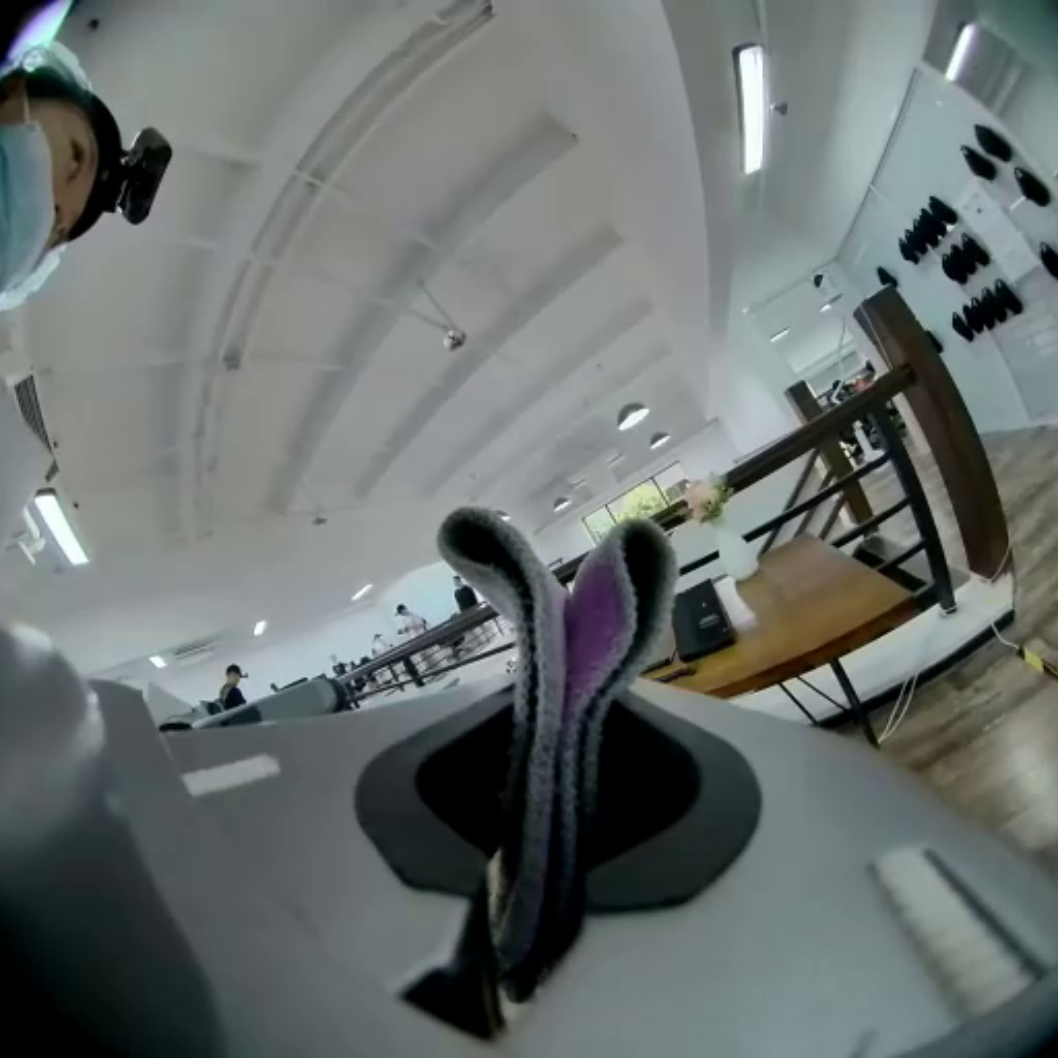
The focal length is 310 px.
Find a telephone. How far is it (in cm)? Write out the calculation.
Location: (701, 618)
Opposite edges: (674, 633), (723, 610)
Size in the image = sqrt((723 - 674)^2 + (633 - 610)^2) = 54 px
Actual size ≈ 15.1 cm
Distance = focal length * actual size / size in the image = 310 * 15.1 / 54 = 86.7 cm
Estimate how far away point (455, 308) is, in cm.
327.1
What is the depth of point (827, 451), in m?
2.165
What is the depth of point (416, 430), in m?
4.857
